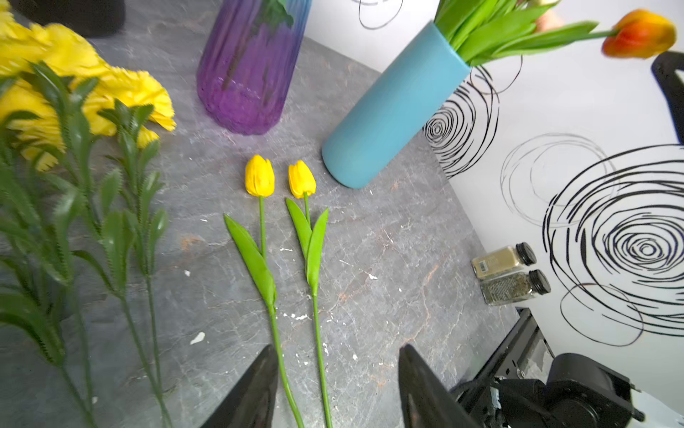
Prompt: If I put my fingers on the left side of the blue vase at (409, 91), from the camera's view, are they between the blue vase at (409, 91) and the purple vase at (245, 69)?
Response: Yes

Prompt: If a tool must reach the purple vase at (245, 69) from the side facing the blue vase at (409, 91), is that right or left, from the camera's view?
Response: Right

